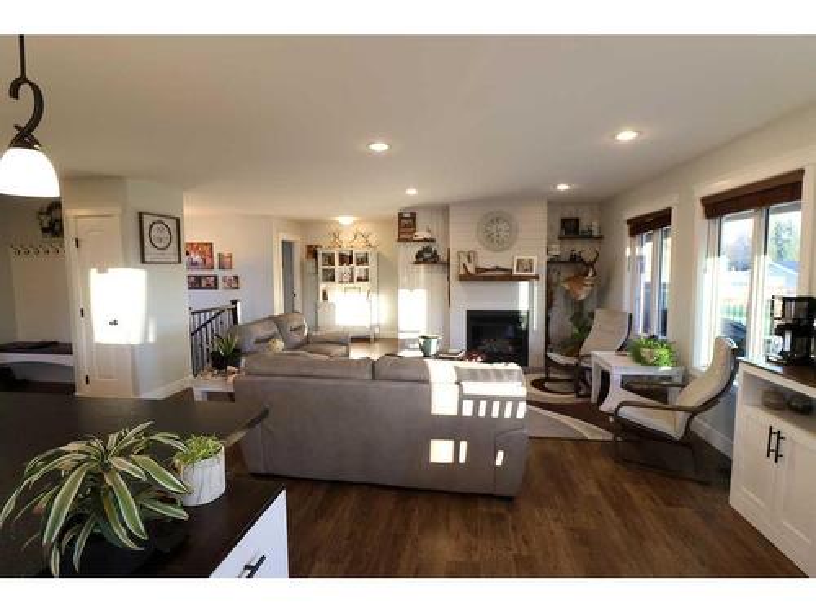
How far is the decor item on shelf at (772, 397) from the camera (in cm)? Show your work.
Opposite edges: (761, 400), (786, 400)
Real size ≈ 14.8 cm
Apparent size = 786 - 761 = 25 px
Focal length ≈ 420 px
Depth = focal length * real size / apparent size = 420 * 14.8 / 25 = 248.6 cm
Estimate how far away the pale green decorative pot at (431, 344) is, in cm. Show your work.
Opposite edges: (429, 334), (429, 357)
Real size ≈ 25.9 cm
Apparent size = 357 - 334 = 23 px
Depth = focal length * real size / apparent size = 420 * 25.9 / 23 = 473.0 cm
